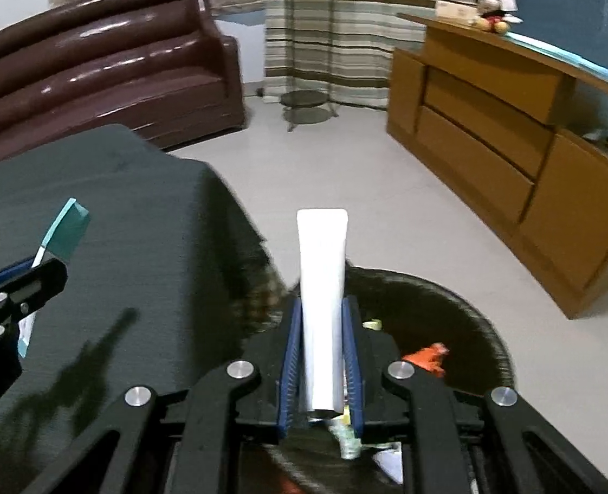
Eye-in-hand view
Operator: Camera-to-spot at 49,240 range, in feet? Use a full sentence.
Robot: In camera coordinates, the spot at 49,240 has a depth of 0.4 ft.
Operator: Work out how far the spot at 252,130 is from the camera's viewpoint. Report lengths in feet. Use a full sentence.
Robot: In this image, the depth of the spot at 252,130 is roughly 5.8 ft.
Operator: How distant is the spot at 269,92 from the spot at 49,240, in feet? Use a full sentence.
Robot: As the crow flies, the spot at 49,240 to the spot at 269,92 is 7.2 ft.
